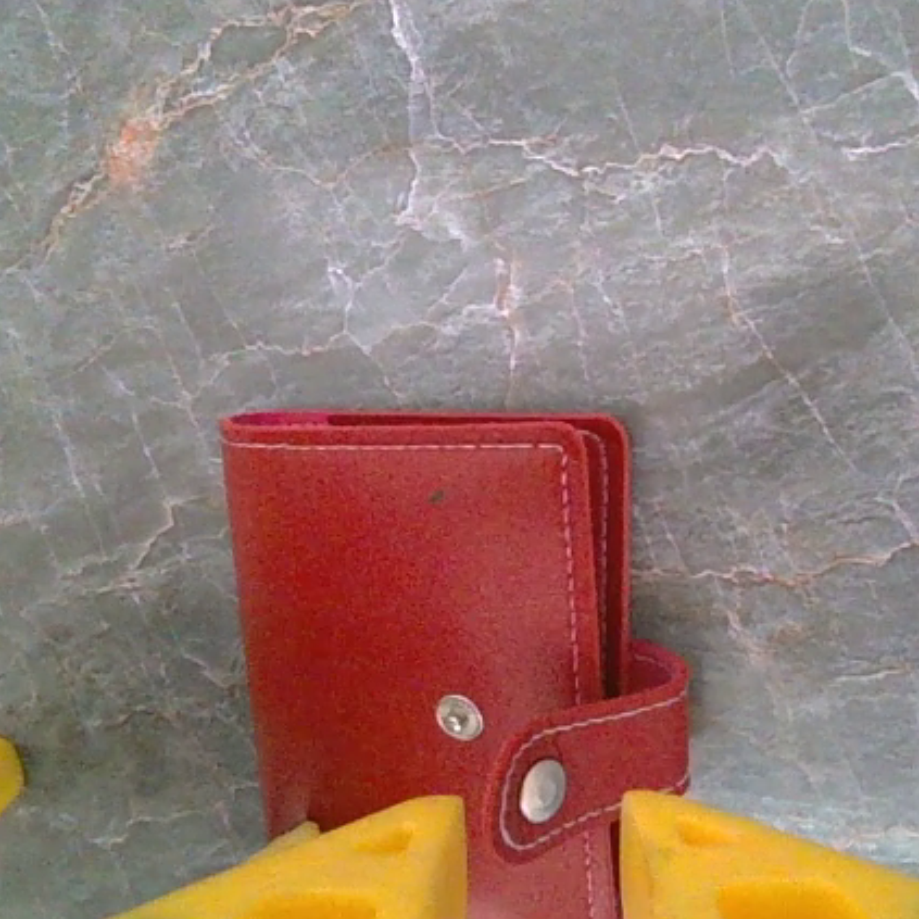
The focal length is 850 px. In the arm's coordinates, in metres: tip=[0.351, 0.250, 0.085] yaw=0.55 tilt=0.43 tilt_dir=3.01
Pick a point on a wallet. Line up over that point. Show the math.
Wallet: at (433, 559)
Spot straight below the gripper: (636, 680)
Gap right in the picture ≈ -0.034 m
Gap up in the picture ≈ 0.016 m
Picture right, in the arm's axes = (cos(yaw), sin(yaw)) = (cos(0.55), sin(0.55)) = (0.853, 0.523)
Picture up, in the arm's axes = (-sin(yaw), cos(yaw)) = (-0.523, 0.853)
Move = gap right * picture right + gap up * picture up = -0.034 * (0.853, 0.523) + 0.016 * (-0.523, 0.853) = (-0.037, -0.004) m
Goal = tip + move = (0.351, 0.250) + (-0.037, -0.004) = (0.314, 0.246) m
Length of the move = sqrt((-0.037)^2 + (-0.004)^2) = 0.037 m
Lined up already (within 0.02 m)? 0.037 >= 0.02, so no
